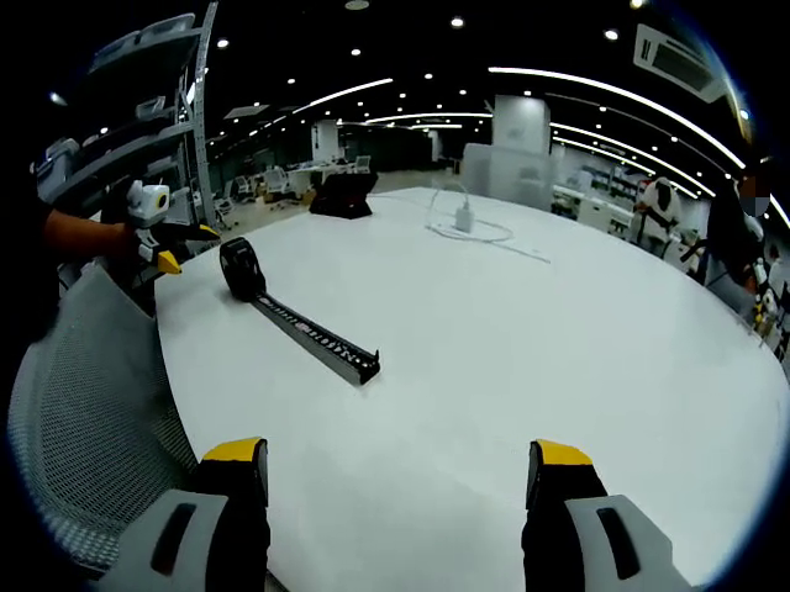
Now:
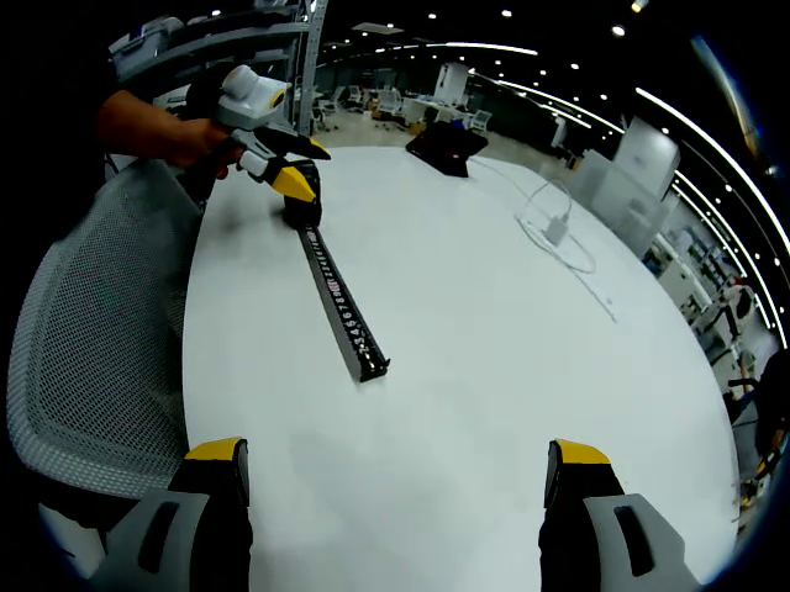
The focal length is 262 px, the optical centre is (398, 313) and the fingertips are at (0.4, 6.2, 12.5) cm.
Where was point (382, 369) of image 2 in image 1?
[375, 365]
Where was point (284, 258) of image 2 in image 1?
[247, 325]
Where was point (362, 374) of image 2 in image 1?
[360, 377]
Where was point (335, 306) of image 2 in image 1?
[311, 339]
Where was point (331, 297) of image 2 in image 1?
[304, 334]
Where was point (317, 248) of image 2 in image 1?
[274, 307]
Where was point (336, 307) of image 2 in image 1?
[312, 339]
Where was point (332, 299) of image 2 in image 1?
[306, 335]
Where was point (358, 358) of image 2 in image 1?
[351, 365]
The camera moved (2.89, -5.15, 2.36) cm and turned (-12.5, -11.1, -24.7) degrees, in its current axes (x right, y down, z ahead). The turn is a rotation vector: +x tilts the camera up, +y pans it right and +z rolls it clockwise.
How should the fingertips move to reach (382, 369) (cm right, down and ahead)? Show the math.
Match in image 1: (375, 365)
Lens distortion: small
With the camera's turn undone = (375, 365) rotated by (12.5, 11.1, 24.7) degrees = (417, 305)
Shift in y = 305 - 369 = -64 px
Pixels from centre = 305 - 313 = -8 px
Depth = (focal length · move down - pixels from centre · move ahead) / shift = (262 · (-5.15) - (-8) · 2.36) / (-64) = (-1349.3 - (-18.88)) / (-64) = -1330.42 / (-64) = 20.8 cm
Right of the camera = (x - centre x) · depth / focal length = (382 - 398) · 20.8 / 262 = -1.3 cm
Down from the camera = (y - centre y) · depth / focal length = (369 - 313) · 20.8 / 262 = 4.4 cm
Offset = (right, down, depth) - fingertips = (-1.3, 4.4, 20.8) - (0.4, 6.2, 12.5) = (-1.7, -1.8, 8.3) cm
Would closing now pinch that exact spot? no
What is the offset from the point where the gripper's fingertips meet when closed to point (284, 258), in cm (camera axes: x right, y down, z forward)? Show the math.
Match in image 1: (247, 325)
Lens distortion: too large to triangulate
Depth ≈ 28.8 cm
Right of the camera ≈ -13.6 cm
Down from the camera ≈ -6.6 cm
Offset = (right, down, depth) - fingertips = (-13.6, -6.6, 28.8) - (0.4, 6.2, 12.5) = (-14.0, -12.8, 16.3) cm
Would closing now pinch that exact spot? no
